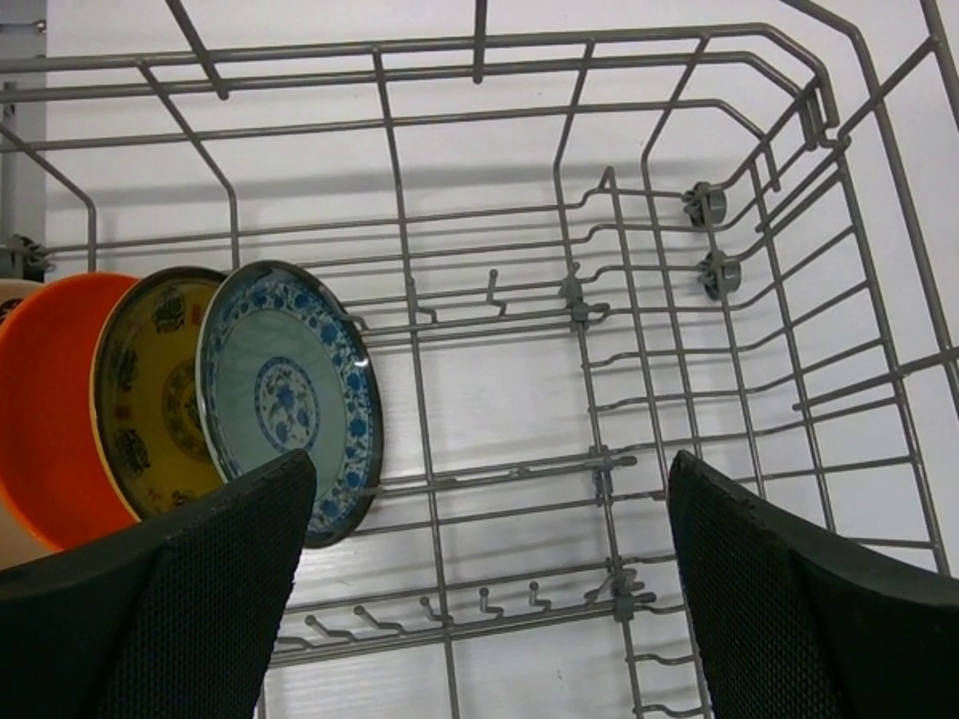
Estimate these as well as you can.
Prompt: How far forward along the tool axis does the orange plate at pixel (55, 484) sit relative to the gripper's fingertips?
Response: 59 mm

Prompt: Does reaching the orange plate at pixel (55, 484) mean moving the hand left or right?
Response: left

